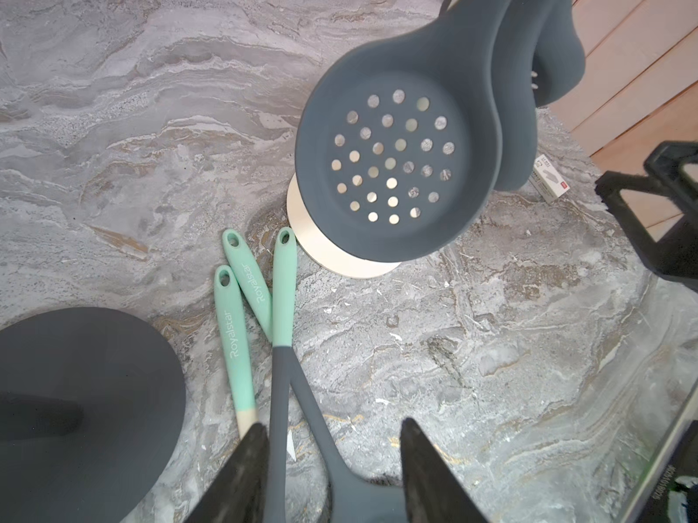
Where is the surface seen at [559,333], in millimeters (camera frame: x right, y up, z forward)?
(228, -74, 329)

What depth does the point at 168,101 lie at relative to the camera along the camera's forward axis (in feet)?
0.942

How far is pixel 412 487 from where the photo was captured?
83 mm

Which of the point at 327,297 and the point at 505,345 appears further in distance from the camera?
the point at 505,345

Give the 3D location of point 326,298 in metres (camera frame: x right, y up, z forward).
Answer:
(-0.021, -0.032, 0.267)

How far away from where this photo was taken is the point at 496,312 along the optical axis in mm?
315

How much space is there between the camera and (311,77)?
351 millimetres

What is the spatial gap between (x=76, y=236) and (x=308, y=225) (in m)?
0.188

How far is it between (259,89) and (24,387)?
0.315 metres

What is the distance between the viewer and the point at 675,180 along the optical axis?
0.169 metres

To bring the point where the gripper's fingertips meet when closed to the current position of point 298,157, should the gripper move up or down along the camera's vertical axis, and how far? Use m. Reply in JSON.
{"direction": "up", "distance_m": 0.104}

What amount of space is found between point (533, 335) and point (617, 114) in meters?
0.374

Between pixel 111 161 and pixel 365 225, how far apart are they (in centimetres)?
24.1

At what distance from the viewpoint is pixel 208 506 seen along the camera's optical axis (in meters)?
0.059

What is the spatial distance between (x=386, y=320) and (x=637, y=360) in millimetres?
307

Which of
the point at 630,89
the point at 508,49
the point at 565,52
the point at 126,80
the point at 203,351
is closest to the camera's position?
the point at 508,49

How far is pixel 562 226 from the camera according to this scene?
1.270 feet

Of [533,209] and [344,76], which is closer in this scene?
[344,76]

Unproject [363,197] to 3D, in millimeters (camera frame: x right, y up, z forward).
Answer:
(8, 35, 175)

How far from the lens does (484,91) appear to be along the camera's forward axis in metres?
0.137

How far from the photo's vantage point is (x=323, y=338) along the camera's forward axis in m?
0.254

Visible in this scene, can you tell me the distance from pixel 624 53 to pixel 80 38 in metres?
0.670

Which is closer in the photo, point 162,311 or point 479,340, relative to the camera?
point 162,311

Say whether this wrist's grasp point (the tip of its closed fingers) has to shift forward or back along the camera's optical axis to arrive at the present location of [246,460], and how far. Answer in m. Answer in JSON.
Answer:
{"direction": "back", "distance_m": 0.022}

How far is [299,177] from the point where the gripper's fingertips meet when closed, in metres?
0.117

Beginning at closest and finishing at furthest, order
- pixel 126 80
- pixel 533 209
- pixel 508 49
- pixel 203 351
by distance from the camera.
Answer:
pixel 508 49
pixel 203 351
pixel 126 80
pixel 533 209

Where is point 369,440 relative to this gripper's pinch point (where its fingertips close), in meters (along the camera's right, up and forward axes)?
(0.021, -0.085, 0.143)
